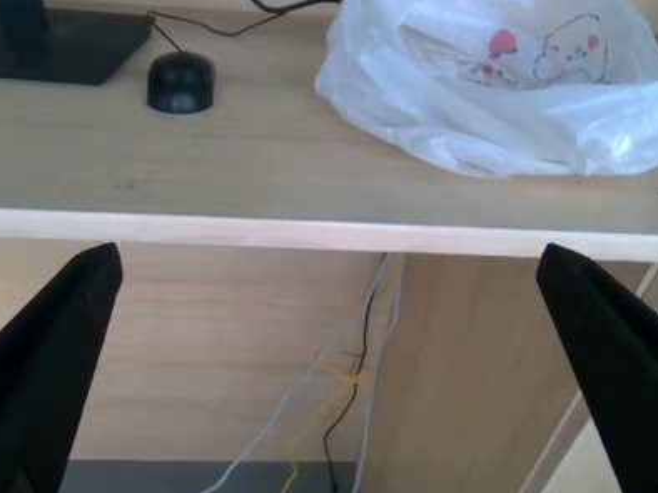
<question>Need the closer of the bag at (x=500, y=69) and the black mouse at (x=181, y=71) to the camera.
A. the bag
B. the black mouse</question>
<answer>B. the black mouse</answer>
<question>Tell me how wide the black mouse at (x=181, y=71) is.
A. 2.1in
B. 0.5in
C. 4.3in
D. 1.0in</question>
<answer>A. 2.1in</answer>
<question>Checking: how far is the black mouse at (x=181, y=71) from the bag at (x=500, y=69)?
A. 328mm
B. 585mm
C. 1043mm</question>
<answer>A. 328mm</answer>
